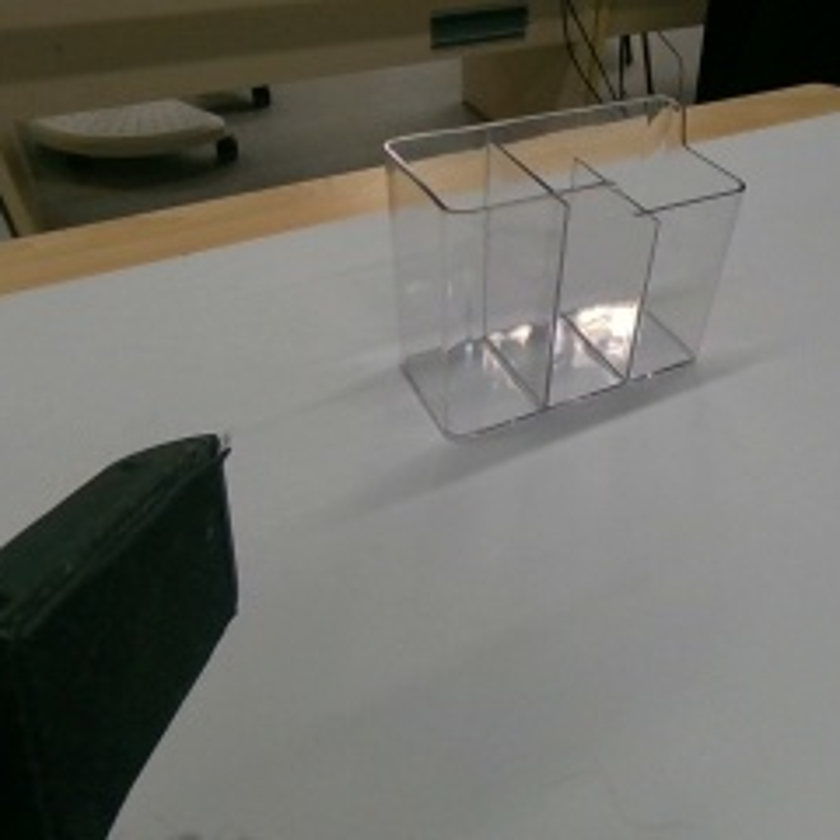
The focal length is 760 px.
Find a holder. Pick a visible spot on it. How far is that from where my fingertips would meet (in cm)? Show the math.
Where the fingertips would meet: pixel (565, 470), depth ≈ 11.4 cm
Holder: pixel (565, 264), depth ≈ 26.5 cm
Ahead = object depth − fingertip depth = 26.5 − 11.4 = 15.1 cm
Right of the fingertips ≈ 1.3 cm
Down from the fingertips ≈ -6.2 cm
Total distance = √(ahead² + right² + down²) = √(15.1² + 1.3² + (-6.2)²) = 16.4 cm
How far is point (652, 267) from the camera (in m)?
0.292
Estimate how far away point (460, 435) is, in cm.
30.5
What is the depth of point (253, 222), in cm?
46.4
